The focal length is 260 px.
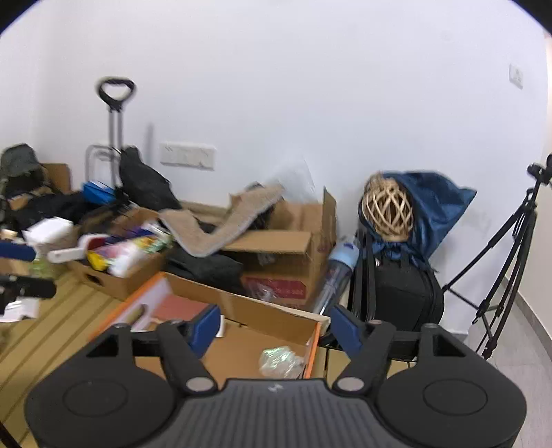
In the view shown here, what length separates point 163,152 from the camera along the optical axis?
0.959m

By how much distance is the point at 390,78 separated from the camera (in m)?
0.677

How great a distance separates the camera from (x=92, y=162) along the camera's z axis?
3.389 feet

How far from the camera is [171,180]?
1012mm

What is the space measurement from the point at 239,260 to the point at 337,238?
0.456 m

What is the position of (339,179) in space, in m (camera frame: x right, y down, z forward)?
(0.223, -0.250, 0.883)

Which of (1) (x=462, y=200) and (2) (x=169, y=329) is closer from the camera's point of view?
(2) (x=169, y=329)

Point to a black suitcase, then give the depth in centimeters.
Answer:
(400, 296), 60.4 centimeters

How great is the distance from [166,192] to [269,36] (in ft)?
2.260

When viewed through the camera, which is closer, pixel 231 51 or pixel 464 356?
pixel 464 356

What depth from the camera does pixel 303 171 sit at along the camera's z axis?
849 millimetres

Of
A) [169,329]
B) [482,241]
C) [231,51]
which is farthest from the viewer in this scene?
[482,241]

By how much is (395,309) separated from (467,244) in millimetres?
578

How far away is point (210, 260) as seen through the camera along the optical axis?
0.532 meters

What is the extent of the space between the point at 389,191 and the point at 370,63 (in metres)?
0.465

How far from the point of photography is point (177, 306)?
0.463 meters

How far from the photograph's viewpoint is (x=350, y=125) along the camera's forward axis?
0.788m

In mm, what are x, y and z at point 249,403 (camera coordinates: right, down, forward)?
(-6, 34, 50)
